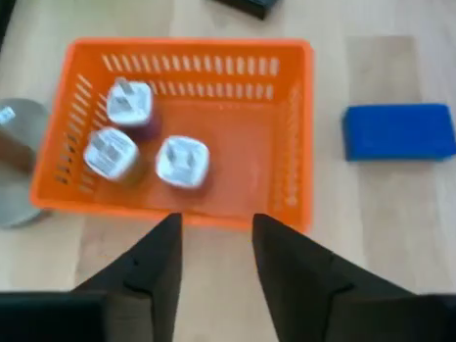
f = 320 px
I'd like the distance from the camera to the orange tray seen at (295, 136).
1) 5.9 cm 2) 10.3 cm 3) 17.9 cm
3

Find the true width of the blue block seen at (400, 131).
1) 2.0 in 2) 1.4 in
2

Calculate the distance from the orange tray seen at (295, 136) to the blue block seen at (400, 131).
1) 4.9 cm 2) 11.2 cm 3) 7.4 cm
3

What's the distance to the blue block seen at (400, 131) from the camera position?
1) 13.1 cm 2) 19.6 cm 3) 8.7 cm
2

